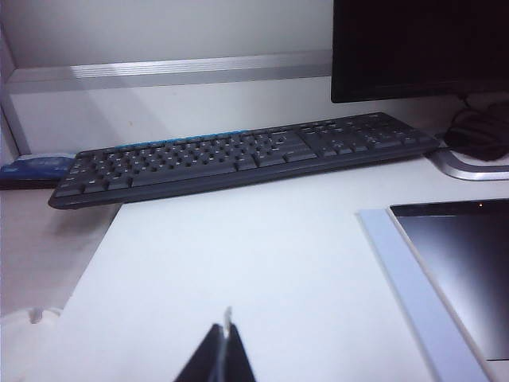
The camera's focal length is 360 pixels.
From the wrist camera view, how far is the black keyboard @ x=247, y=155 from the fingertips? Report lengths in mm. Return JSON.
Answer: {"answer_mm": 337}
